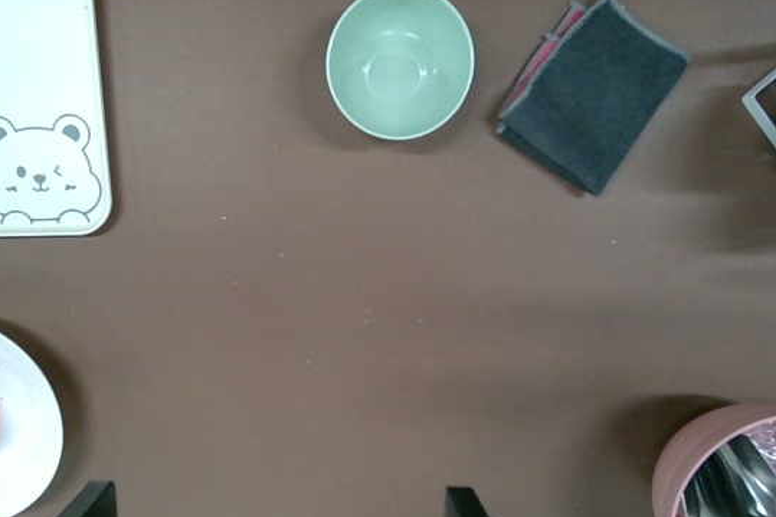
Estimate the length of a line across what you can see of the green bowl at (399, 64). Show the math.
Actual span ≈ 12.2 cm
Opposite edges: (326, 61), (474, 61)
Span in the image = 474 − 326 = 148 px
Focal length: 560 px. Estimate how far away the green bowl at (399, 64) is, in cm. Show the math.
Distance from the camera = focal length × actual span / span in the image = 560 × 12.2 / 148 = 46.2 cm
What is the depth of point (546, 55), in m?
0.49
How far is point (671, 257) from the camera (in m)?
0.53
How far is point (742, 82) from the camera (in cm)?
49.6
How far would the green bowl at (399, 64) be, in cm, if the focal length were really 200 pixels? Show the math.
Distance from the camera = focal length × actual span / span in the image = 200 × 12.2 / 148 = 16.5 cm
